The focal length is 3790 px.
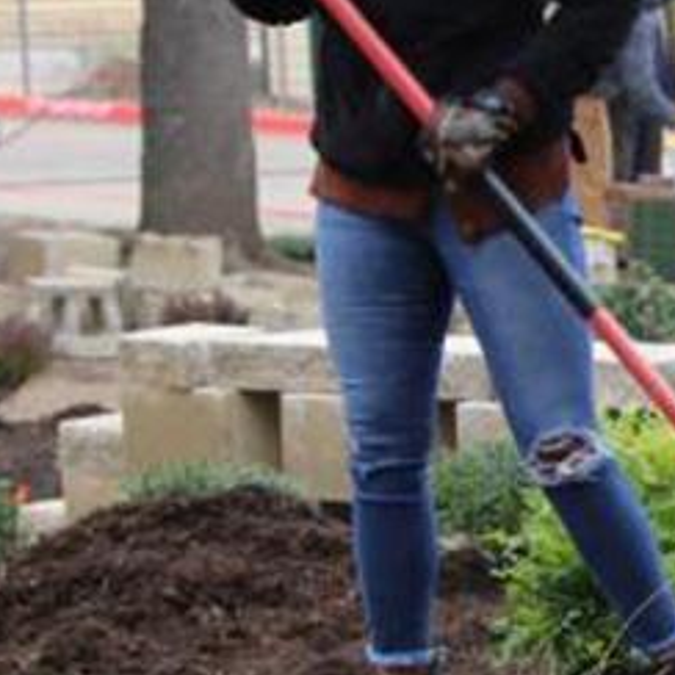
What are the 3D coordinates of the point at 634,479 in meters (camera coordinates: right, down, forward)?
(0.51, 0.25, 6.53)

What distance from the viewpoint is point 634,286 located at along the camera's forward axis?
38.1 feet

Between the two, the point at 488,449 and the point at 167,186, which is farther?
the point at 167,186

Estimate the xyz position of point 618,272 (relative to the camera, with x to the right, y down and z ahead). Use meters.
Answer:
(1.02, -0.24, 13.83)

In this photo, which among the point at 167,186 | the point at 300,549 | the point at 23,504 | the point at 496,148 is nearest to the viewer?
the point at 496,148

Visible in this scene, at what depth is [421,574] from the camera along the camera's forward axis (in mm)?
6141

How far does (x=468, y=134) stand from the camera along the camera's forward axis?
18.6 feet

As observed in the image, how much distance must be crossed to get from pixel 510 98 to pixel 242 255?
10962mm

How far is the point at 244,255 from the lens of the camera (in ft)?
54.9

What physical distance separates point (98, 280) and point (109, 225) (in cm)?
566

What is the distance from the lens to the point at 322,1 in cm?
582

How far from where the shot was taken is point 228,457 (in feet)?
28.8

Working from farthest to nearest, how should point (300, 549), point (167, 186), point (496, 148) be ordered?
point (167, 186) > point (300, 549) > point (496, 148)

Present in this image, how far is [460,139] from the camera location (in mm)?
5658

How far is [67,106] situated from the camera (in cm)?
3109

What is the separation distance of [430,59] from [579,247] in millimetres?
435

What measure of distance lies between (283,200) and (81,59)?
593 inches

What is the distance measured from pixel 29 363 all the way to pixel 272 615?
395 centimetres

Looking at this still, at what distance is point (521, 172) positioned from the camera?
19.4 ft

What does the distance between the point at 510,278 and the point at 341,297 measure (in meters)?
0.30

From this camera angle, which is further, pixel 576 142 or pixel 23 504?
pixel 23 504

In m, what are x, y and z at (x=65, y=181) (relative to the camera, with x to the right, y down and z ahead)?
(-1.77, -1.02, 24.58)

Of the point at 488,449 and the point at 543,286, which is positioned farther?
the point at 488,449
